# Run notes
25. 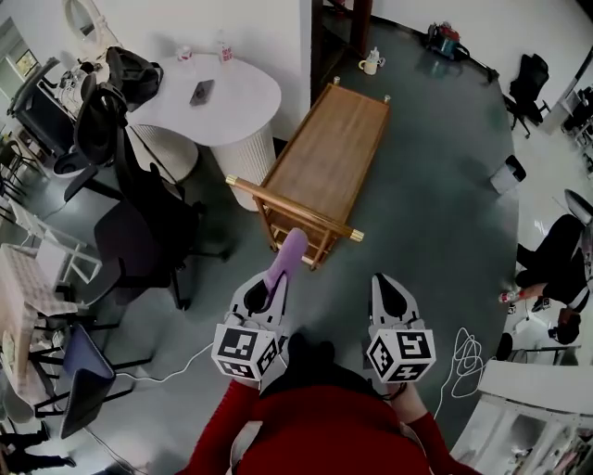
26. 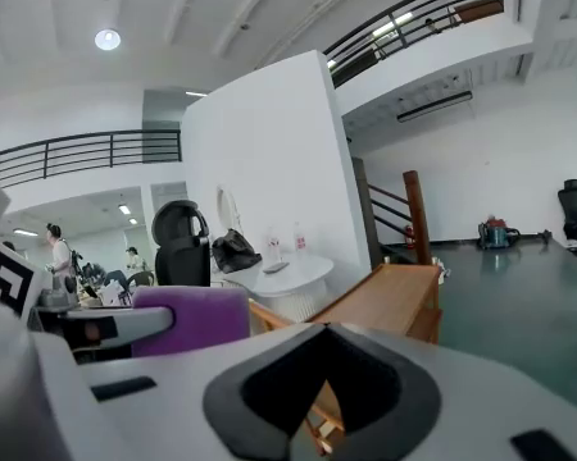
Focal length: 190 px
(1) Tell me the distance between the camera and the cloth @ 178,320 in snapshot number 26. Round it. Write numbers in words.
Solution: eighteen centimetres
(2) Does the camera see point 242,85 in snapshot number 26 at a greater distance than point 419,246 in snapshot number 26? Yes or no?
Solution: no
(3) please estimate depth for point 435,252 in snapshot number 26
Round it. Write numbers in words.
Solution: two hundred thirty-seven centimetres
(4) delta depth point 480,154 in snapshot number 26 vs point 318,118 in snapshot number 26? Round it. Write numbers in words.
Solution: eighty-seven centimetres
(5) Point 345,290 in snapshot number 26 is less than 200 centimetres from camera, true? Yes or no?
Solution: yes
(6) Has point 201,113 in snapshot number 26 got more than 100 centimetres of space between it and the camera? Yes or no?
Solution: yes
